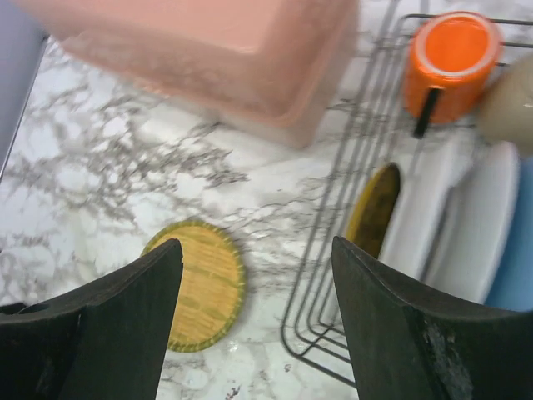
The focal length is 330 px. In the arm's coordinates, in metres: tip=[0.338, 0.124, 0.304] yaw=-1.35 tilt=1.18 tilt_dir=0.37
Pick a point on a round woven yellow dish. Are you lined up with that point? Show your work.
Round woven yellow dish: pixel (211, 291)
Where the gripper would land if lowered straight down: (338, 277)
Error right in the image ≈ -0.171 m
Error up in the image ≈ -0.015 m
Image right, in the arm's axes = (cos(yaw), sin(yaw)) = (cos(-1.35), sin(-1.35)) = (0.219, -0.976)
Image up, in the arm's axes = (-sin(yaw), cos(yaw)) = (0.976, 0.219)
Move = error right · image right + error up · image up = -0.171 · (0.219, -0.976) + (-0.015) · (0.976, 0.219) = (-0.052, 0.164) m
New position = tip + move = (0.338, 0.124) + (-0.052, 0.164) = (0.286, 0.288) m
Distance to move = √((-0.052)² + 0.164²) = 0.172 m
Lined up (within 0.02 m)? 0.172 ≥ 0.02, so no
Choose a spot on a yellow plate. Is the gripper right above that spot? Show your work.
Yellow plate: pixel (372, 212)
Where the gripper would land if lowered straight down: (338, 277)
Error right in the image ≈ 0.050 m
Error up in the image ≈ 0.049 m
Image right, in the arm's axes = (cos(yaw), sin(yaw)) = (cos(-1.35), sin(-1.35)) = (0.219, -0.976)
Image up, in the arm's axes = (-sin(yaw), cos(yaw)) = (0.976, 0.219)
Move = error right · image right + error up · image up = 0.050 · (0.219, -0.976) + 0.049 · (0.976, 0.219) = (0.059, -0.038) m
New position = tip + move = (0.338, 0.124) + (0.059, -0.038) = (0.397, 0.086) m
Distance to move = √(0.059² + (-0.038)²) = 0.070 m
Lined up (within 0.02 m)? 0.070 ≥ 0.02, so no
